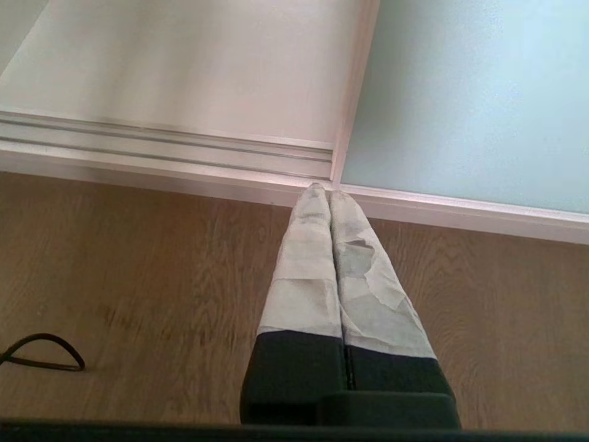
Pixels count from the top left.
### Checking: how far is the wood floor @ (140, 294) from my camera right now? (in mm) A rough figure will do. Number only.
686

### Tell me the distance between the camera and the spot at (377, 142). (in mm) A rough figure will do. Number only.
604

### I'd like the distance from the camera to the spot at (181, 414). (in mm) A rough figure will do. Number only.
600

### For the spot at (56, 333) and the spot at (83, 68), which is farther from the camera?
spot at (83, 68)

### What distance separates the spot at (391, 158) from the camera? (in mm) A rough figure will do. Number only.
633

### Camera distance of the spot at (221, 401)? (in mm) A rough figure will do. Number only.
615

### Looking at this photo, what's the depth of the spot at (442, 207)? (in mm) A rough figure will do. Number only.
724

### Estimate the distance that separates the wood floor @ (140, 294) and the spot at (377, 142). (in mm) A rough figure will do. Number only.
477

